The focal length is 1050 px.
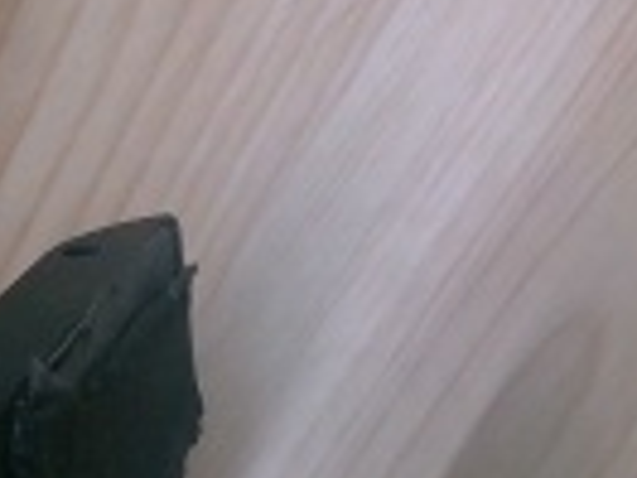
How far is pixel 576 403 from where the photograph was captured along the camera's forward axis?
12.8cm

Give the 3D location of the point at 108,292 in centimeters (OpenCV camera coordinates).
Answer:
(-1.7, 0.5, 8.9)

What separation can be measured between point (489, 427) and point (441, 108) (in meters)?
0.047

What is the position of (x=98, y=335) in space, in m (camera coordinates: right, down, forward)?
(-0.017, 0.008, 0.084)

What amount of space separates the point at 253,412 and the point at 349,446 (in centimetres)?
1.4

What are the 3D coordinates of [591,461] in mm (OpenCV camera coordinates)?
(34, 27, 124)

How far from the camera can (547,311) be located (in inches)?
5.25

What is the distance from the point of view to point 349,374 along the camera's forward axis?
5.47 inches

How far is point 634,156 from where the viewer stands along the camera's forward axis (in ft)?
0.453

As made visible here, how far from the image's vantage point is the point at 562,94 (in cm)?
14.5

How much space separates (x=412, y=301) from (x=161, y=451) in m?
0.053

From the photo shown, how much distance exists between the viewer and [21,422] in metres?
0.072

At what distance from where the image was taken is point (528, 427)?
0.128 metres

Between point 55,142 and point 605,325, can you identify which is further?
point 55,142

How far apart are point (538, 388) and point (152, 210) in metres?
0.063

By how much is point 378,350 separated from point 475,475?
0.021 meters

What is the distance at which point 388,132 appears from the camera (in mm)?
151

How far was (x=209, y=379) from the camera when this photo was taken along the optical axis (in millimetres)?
145
